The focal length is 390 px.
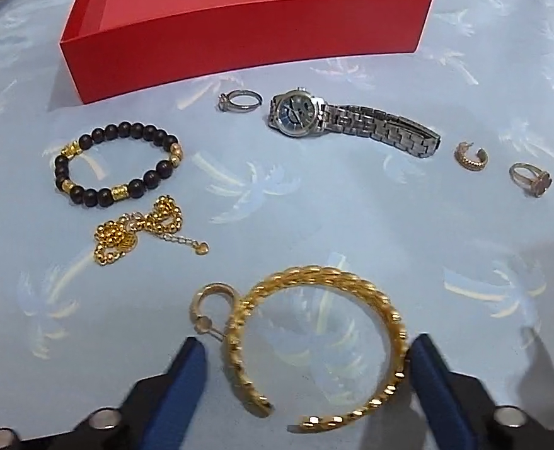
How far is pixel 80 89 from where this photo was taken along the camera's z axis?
0.21 m

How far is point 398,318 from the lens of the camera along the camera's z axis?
0.13 meters

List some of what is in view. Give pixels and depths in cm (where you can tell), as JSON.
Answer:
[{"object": "red tray", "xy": [241, 43], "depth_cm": 22.1}, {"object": "gold hoop earring", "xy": [210, 303]}, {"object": "silver watch", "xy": [348, 122], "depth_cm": 19.3}, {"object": "gold chain", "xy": [144, 226]}, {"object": "black bead bracelet", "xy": [115, 166]}, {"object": "gold twisted bangle", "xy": [390, 319]}]

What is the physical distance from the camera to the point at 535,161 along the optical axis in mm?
187

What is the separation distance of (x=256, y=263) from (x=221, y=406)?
5.6cm

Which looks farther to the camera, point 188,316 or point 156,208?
point 156,208

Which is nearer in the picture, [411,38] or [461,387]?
[461,387]

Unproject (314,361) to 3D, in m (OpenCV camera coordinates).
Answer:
(0.012, 0.046, 0.124)

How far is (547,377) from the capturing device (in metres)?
0.11

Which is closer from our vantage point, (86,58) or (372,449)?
(372,449)

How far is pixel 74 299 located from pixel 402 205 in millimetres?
145

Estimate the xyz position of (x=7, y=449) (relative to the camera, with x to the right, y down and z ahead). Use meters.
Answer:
(-0.060, 0.047, 0.058)

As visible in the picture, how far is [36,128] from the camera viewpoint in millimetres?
208

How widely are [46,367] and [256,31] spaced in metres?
0.21

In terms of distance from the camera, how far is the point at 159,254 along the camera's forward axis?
5.93 inches

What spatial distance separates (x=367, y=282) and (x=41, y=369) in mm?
128

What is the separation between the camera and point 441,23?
0.954 feet

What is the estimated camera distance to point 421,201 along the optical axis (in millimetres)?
168
